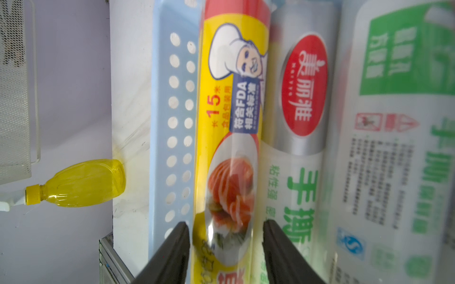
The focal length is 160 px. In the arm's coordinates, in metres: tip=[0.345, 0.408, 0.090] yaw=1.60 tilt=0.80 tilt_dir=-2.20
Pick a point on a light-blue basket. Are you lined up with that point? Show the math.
Light-blue basket: pixel (160, 122)
Going straight down, the gripper lands at: (225, 230)
Offset right in the image ≈ -0.057 m
Offset up in the image ≈ 0.062 m
Image right, in the arm's axes = (cos(yaw), sin(yaw)) = (cos(1.60), sin(1.60)) = (-0.029, 1.000)
Image up, in the arm's axes = (-sin(yaw), cos(yaw)) = (-1.000, -0.029)
Move = offset right * image right + offset up * image up = -0.057 * (-0.029, 1.000) + 0.062 * (-1.000, -0.029) = (-0.060, -0.059) m
Target = tip + move = (0.345, 0.408) + (-0.060, -0.059) = (0.285, 0.349) m
Length of the move = sqrt((-0.060)^2 + (-0.059)^2) = 0.084 m
Lined up (within 0.02 m)? 0.084 >= 0.02, so no
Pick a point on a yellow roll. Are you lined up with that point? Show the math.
Yellow roll: pixel (231, 122)
Going straight down, the gripper lands at: (225, 230)
Offset right in the image ≈ 0.011 m
Offset up in the image ≈ 0.059 m
Image right, in the arm's axes = (cos(yaw), sin(yaw)) = (cos(1.60), sin(1.60)) = (-0.029, 1.000)
Image up, in the arm's axes = (-sin(yaw), cos(yaw)) = (-1.000, -0.029)
Move = offset right * image right + offset up * image up = 0.011 * (-0.029, 1.000) + 0.059 * (-1.000, -0.029) = (-0.059, 0.009) m
Target = tip + move = (0.345, 0.408) + (-0.059, 0.009) = (0.286, 0.417) m
Length of the move = sqrt((-0.059)^2 + 0.009^2) = 0.060 m
Lined up (within 0.02 m)? 0.060 >= 0.02, so no
